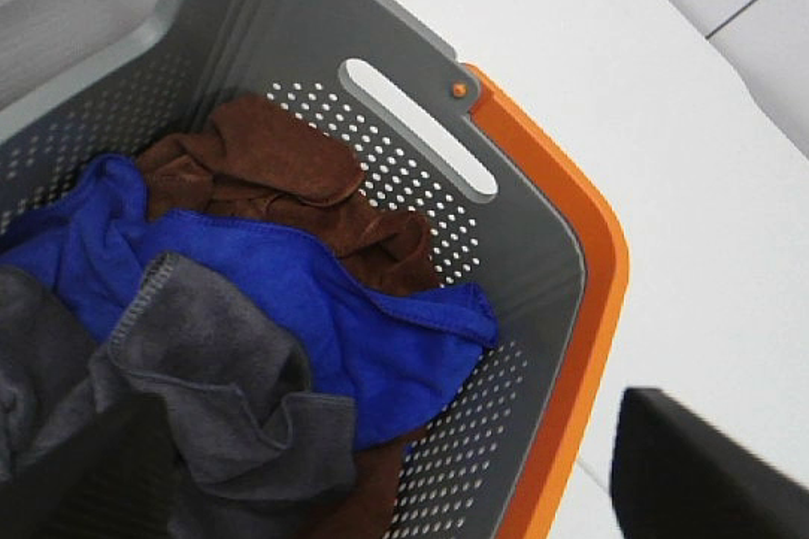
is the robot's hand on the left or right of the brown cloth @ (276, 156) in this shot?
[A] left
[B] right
B
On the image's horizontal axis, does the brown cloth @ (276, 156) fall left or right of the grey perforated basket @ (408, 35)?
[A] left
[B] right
A
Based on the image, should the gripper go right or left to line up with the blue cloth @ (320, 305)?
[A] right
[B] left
B
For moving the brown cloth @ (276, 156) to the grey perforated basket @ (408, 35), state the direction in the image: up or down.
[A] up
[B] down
A
